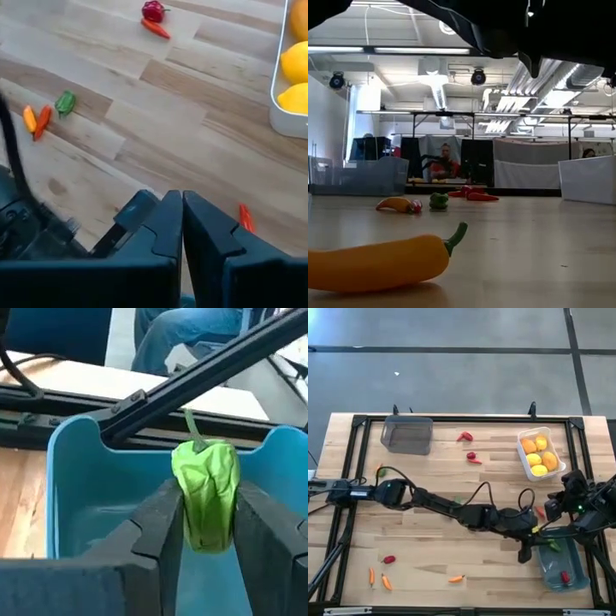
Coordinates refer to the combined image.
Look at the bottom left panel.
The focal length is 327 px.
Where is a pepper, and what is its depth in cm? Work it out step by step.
Location: (206, 494)
Edges: (178, 481), (239, 481)
Size in pixels = 239 - 178 = 61 px
Physical size ~ 1.9 cm
Distance = focal length * physical size / size in pixels = 327 * 1.9 / 61 = 10.2 cm
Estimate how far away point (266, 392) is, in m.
2.823
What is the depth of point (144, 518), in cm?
7.4
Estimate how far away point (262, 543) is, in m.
0.073
